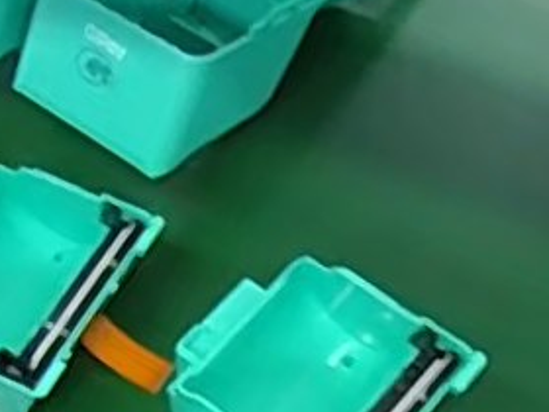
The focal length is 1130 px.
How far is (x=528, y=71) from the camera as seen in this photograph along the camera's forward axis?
1.508ft

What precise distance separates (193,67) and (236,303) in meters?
0.086

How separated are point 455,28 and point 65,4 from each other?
16.2 cm

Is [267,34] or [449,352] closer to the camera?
[449,352]

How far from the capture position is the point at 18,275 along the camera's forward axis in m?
0.394

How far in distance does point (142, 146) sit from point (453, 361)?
5.36 inches

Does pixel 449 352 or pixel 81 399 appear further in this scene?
pixel 81 399

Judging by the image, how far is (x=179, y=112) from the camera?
0.394 m

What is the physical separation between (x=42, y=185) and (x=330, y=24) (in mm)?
140

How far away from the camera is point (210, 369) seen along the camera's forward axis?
0.345 metres

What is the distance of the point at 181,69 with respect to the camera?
15.42 inches

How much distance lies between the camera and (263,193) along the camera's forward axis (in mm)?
416

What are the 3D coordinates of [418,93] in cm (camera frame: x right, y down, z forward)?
(5.7, -4.5, 45.1)

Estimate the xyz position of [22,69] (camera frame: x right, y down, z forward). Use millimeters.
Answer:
(-95, -51, 427)

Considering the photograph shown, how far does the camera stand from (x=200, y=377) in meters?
0.344

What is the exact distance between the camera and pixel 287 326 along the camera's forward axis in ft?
1.162

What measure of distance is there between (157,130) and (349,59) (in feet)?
0.327

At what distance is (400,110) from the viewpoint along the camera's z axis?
1.460 feet

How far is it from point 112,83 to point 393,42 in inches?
4.89

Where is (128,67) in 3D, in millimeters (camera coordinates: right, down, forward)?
(-51, -49, 399)

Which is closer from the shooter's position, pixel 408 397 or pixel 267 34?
pixel 408 397
